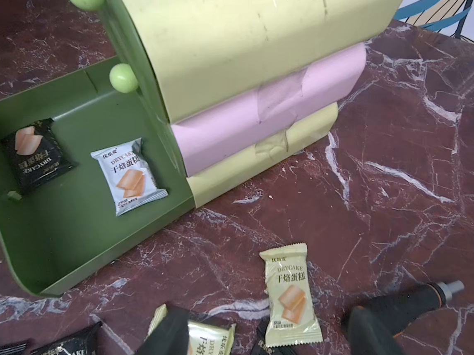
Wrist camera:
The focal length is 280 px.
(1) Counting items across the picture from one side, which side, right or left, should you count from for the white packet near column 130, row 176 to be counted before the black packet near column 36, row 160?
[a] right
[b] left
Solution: a
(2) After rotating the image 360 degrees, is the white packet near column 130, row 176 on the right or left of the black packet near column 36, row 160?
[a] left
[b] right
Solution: b
